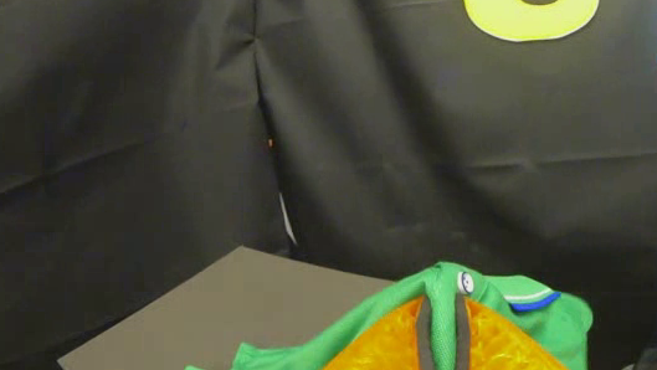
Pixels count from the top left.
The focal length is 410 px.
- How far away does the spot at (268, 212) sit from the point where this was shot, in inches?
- Close to 38.7 inches.
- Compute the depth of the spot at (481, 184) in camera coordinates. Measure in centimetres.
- Looks like 85.1 centimetres.
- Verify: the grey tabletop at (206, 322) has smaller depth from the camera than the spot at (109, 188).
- yes
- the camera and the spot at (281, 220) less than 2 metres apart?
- yes
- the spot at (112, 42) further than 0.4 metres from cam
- yes
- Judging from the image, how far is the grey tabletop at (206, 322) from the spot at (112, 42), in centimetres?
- It comes to 59.8 centimetres.
